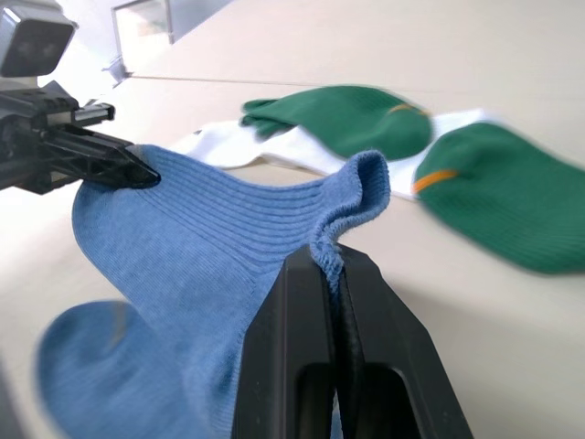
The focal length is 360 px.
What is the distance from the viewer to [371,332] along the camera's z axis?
0.205 feet

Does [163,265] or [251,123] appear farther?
[251,123]

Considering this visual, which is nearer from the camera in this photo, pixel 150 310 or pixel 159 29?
pixel 150 310

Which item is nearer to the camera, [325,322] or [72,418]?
[325,322]

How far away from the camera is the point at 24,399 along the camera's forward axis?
24.1 centimetres

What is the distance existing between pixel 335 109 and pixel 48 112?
21.2 centimetres

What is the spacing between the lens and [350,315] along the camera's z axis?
0.066 metres

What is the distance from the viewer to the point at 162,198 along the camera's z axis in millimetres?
203

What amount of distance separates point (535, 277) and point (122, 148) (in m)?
0.240

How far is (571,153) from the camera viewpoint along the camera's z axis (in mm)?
217

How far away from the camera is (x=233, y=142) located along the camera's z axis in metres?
0.363

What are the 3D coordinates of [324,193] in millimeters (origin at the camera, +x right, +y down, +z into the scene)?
(10, -8, 117)

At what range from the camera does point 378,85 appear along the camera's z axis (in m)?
0.345

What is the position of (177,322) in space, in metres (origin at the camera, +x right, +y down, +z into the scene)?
(-0.055, 0.050, 0.171)

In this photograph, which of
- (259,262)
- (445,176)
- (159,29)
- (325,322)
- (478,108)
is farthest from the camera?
(159,29)

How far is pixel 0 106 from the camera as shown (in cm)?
21.8

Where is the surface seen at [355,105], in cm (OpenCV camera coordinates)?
(5.3, -9.6, 30.4)

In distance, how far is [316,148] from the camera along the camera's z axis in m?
0.305

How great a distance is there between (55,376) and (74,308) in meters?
0.046

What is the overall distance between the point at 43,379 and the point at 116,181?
0.130 m

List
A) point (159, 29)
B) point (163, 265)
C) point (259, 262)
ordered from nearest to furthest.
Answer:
point (259, 262) → point (163, 265) → point (159, 29)

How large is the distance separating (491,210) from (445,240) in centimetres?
3.1

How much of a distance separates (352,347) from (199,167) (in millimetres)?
154
